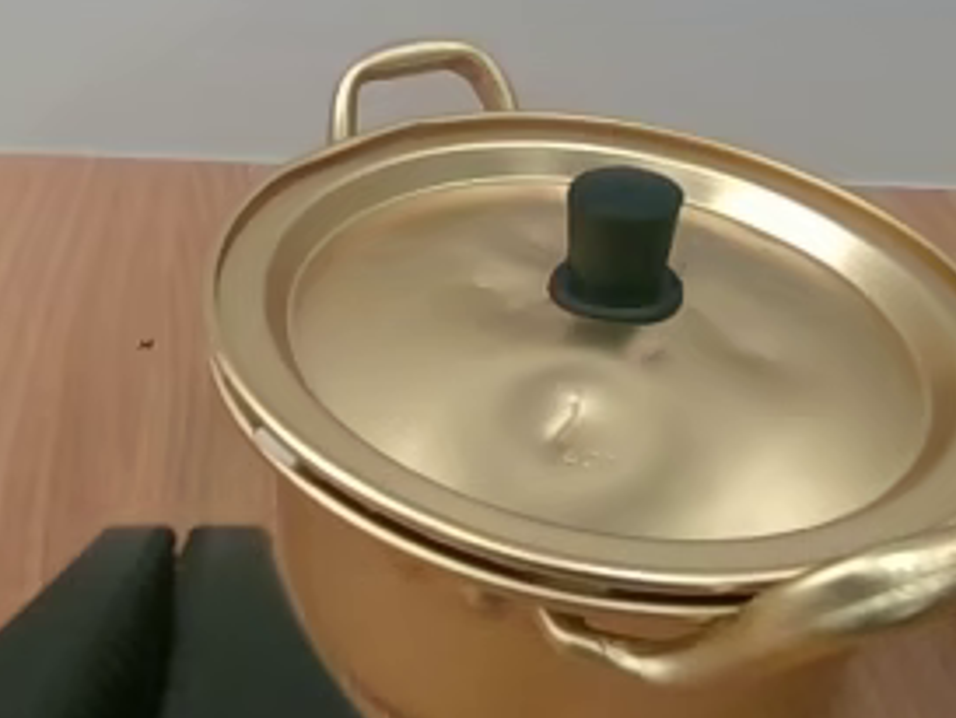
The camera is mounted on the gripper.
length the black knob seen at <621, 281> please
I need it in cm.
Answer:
3.1 cm
